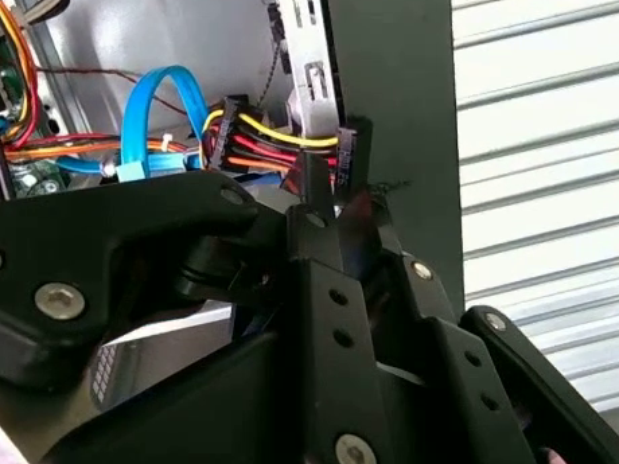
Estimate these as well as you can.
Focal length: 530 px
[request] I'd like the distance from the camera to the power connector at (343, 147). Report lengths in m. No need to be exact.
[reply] About 0.16 m.
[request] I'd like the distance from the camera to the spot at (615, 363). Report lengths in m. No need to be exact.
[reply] About 0.48 m.
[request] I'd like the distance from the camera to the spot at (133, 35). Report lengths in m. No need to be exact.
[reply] About 0.30 m.
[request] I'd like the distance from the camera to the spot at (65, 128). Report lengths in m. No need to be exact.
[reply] About 0.32 m.
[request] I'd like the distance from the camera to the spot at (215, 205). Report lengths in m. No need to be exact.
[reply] About 0.11 m.
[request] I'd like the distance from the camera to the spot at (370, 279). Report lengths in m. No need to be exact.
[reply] About 0.13 m.
